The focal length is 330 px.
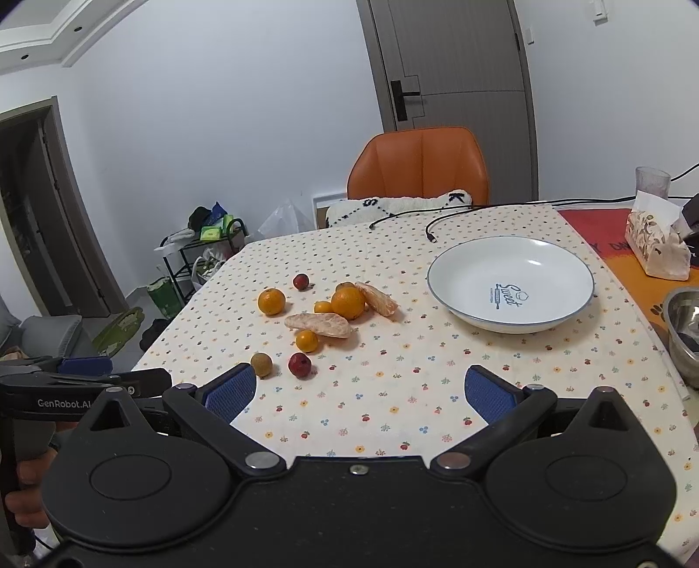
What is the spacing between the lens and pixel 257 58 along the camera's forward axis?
4.984 ft

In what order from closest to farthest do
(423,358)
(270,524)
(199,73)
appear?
(270,524)
(423,358)
(199,73)

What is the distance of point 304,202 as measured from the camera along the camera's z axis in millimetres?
1971

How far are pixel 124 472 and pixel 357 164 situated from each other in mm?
1125

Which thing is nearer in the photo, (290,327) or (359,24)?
(290,327)

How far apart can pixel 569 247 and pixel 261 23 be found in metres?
1.996

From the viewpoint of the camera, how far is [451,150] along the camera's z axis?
940 millimetres

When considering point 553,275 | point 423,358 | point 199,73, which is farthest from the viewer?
point 199,73

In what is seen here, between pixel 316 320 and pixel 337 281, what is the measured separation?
0.132 metres

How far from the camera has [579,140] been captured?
3.599 feet

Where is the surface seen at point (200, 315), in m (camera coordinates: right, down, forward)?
(-0.267, 0.045, 0.502)

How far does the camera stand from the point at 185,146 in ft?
6.010

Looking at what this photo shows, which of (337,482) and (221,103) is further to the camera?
(221,103)

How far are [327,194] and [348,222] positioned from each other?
3.287 ft

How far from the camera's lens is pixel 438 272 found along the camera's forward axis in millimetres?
410

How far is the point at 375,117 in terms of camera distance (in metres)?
1.674

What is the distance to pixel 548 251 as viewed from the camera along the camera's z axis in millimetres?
398

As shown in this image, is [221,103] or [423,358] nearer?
[423,358]

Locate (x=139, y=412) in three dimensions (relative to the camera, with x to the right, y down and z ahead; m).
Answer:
(-0.057, 0.032, 0.066)

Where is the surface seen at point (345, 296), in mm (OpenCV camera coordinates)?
(-18, 9, 399)

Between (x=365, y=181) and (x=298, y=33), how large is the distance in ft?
3.993

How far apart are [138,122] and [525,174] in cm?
265.2

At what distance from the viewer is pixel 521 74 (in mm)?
1398
